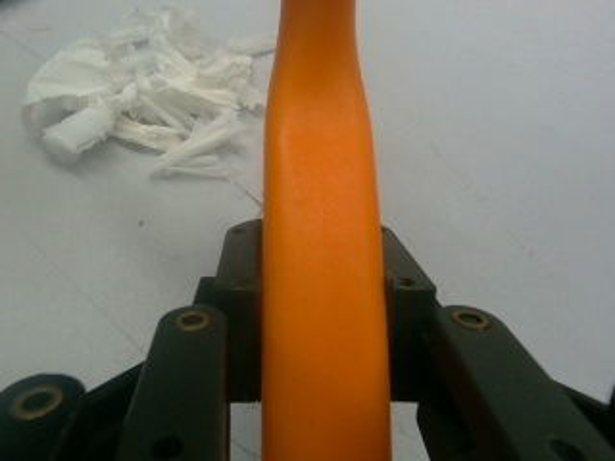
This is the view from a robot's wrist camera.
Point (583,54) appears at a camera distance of 27.4 cm.
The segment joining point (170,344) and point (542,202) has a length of 21.1 cm.
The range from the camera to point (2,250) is 20.4 cm.
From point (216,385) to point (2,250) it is 20.9 cm.
